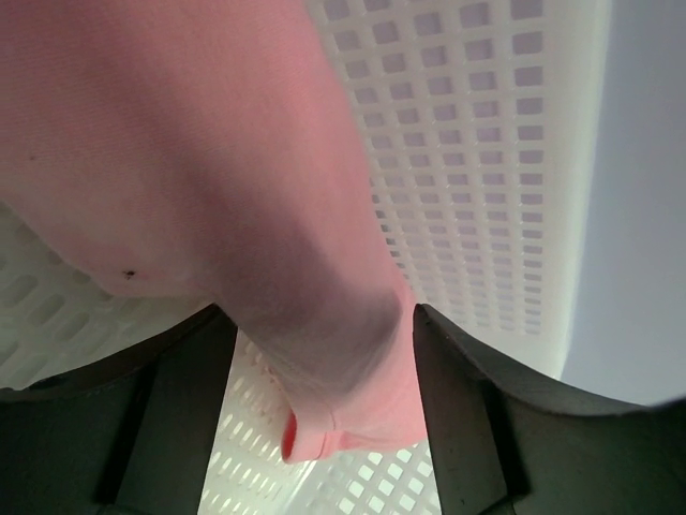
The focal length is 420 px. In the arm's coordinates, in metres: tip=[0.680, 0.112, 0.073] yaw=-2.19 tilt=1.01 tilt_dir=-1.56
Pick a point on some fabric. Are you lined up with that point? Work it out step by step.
Fabric: at (184, 152)
Going straight down, the gripper lands at: (324, 310)
Gap right in the picture ≈ -0.048 m
Gap up in the picture ≈ 0.058 m
Picture right, in the arm's axes = (cos(yaw), sin(yaw)) = (cos(-2.19), sin(-2.19)) = (-0.580, -0.814)
Picture up, in the arm's axes = (-sin(yaw), cos(yaw)) = (0.814, -0.580)
Move = gap right × picture right + gap up × picture up = -0.048 × (-0.580, -0.814) + 0.058 × (0.814, -0.580) = (0.075, 0.005) m
Target = tip + move = (0.680, 0.112) + (0.075, 0.005) = (0.755, 0.117) m
Length of the move = √(0.075² + 0.005²) = 0.075 m
Lined up (within 0.02 m)? 0.075 ≥ 0.02, so no
